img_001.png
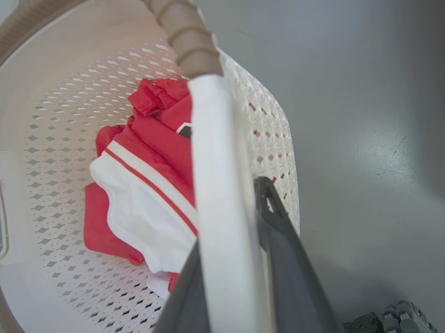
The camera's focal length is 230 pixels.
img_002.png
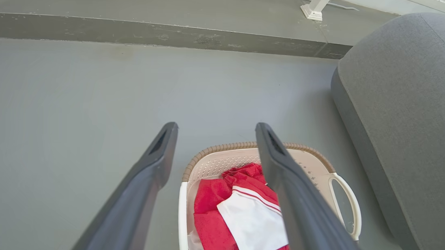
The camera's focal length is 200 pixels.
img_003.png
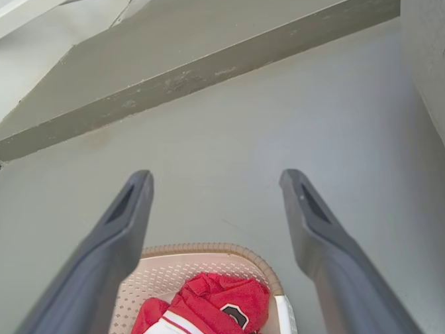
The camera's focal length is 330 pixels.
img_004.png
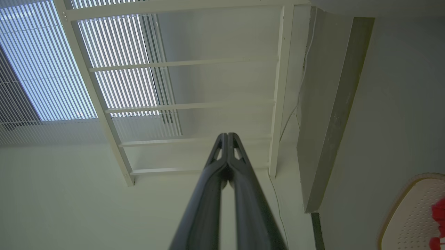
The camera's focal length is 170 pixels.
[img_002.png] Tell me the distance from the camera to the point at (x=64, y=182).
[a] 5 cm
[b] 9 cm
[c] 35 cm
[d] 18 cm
c
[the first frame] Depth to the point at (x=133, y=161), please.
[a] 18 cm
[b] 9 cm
a
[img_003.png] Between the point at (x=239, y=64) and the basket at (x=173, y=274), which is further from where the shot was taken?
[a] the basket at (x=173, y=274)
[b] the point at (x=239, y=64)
b
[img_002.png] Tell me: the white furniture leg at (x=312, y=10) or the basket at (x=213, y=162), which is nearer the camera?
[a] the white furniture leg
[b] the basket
b
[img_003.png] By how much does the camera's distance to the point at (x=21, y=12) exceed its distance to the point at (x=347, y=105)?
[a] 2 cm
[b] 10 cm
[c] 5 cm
b
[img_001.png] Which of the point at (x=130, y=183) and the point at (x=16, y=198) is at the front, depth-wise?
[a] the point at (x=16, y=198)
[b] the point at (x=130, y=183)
b
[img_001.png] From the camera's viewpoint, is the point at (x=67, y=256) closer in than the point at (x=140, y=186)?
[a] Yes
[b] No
b
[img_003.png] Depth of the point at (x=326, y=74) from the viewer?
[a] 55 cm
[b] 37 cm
a
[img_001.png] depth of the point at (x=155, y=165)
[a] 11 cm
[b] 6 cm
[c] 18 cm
c
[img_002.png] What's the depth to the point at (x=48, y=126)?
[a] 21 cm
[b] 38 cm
b
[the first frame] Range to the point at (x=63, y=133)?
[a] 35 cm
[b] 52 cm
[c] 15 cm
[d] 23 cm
d
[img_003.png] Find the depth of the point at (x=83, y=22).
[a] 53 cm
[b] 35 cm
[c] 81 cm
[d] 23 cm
c
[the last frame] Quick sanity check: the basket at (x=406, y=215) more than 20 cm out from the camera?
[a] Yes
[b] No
a
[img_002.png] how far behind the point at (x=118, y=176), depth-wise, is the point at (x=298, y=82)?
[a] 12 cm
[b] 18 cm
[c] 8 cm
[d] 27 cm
d
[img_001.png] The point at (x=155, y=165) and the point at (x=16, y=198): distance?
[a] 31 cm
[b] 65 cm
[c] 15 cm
c
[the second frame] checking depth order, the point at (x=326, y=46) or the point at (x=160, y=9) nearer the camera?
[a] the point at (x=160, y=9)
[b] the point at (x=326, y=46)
a
